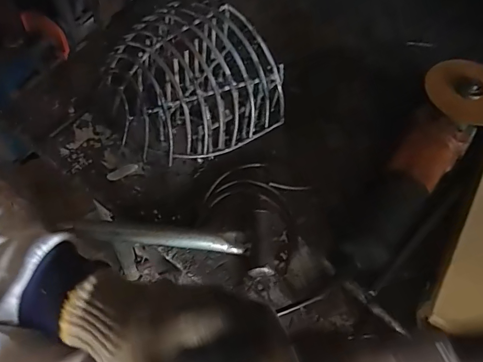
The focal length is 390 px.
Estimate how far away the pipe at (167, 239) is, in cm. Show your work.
Edges: (64, 229), (244, 243)
True size ≈ 20.6 cm
Apparent size = √((244 - 64)² + (243 - 229)²) = 181 px
Depth = focal length × true size / apparent size = 390 × 20.6 / 181 = 44.4 cm
